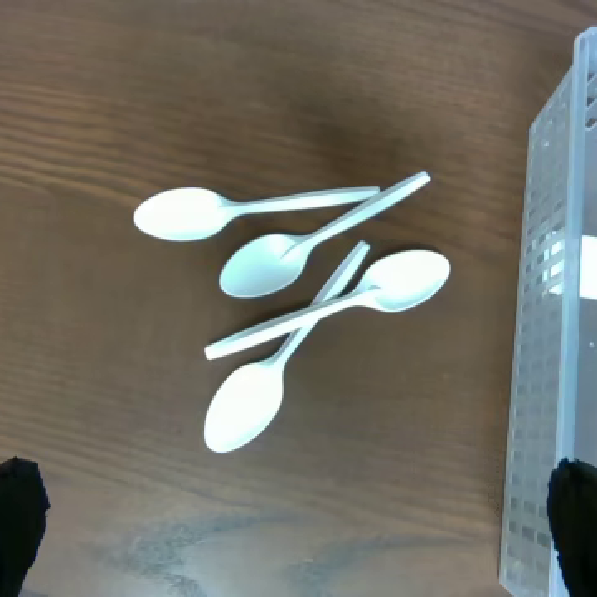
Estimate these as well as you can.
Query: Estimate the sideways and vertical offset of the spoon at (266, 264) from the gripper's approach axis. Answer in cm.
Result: 1.5 cm left, then 6.4 cm down
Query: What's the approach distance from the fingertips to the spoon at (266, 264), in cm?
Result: roughly 25.8 cm
